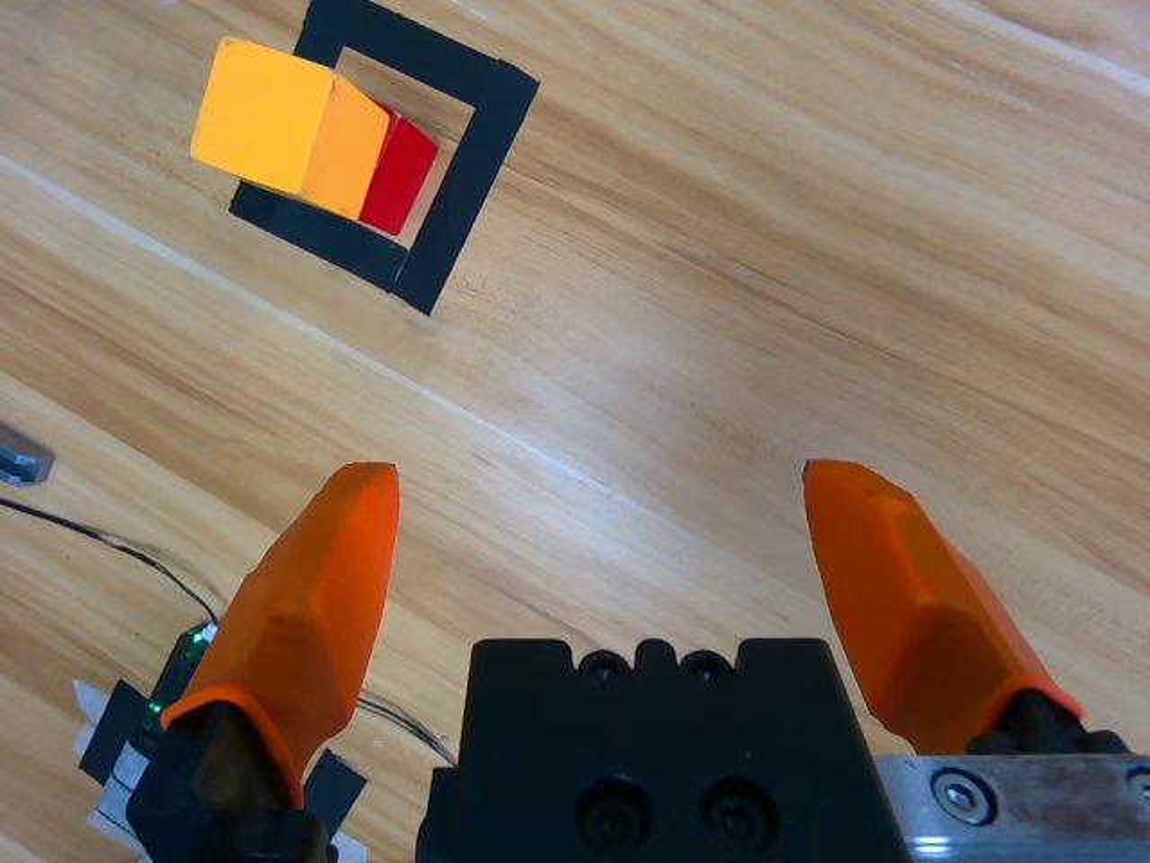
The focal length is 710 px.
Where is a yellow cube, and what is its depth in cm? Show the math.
Location: (284, 124)
Edges: (270, 188), (312, 63)
Size in the image = √((312 − 270)² + (188 − 63)²) = 132 px
Actual size ≈ 3.8 cm
Depth = focal length × actual size ÷ size in the image = 710 × 3.8 ÷ 132 = 20.4 cm
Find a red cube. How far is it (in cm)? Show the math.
Location: (405, 162)
Edges: (390, 232), (408, 120)
Size in the image = √((408 − 390)² + (232 − 120)²) = 113 px
Actual size ≈ 4.4 cm
Depth = focal length × actual size ÷ size in the image = 710 × 4.4 ÷ 113 = 27.6 cm
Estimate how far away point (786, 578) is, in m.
0.28
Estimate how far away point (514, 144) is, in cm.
28.0
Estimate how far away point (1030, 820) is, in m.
0.07
